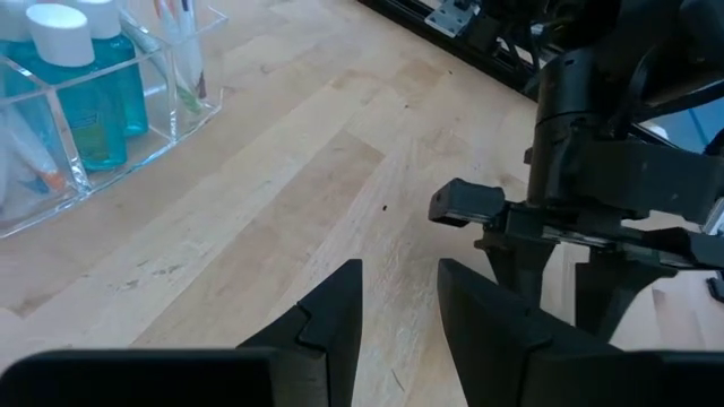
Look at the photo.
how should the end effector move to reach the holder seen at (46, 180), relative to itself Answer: 18.2 cm to the left, 0.2 cm up and 9.2 cm forward to reach the holder seen at (46, 180).
